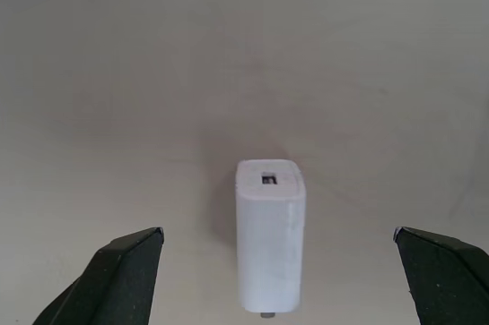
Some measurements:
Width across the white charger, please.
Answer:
2.2 centimeters
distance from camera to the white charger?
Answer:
11.7 centimeters
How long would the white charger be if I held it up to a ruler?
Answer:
5.8 centimeters
